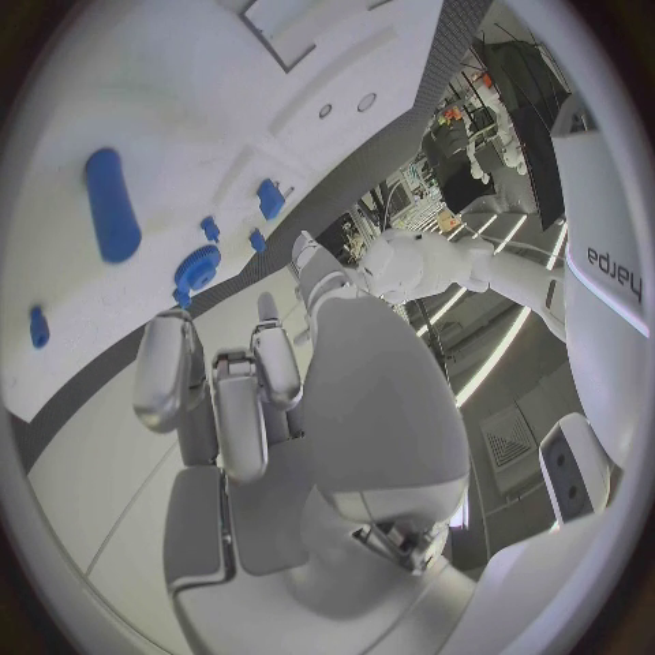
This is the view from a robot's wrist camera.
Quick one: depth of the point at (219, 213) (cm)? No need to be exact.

15 cm

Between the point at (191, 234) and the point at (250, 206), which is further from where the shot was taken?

The point at (250, 206)

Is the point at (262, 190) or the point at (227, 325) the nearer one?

The point at (262, 190)

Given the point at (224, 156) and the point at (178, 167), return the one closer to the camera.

The point at (178, 167)

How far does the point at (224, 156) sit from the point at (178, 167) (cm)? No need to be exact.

4 cm

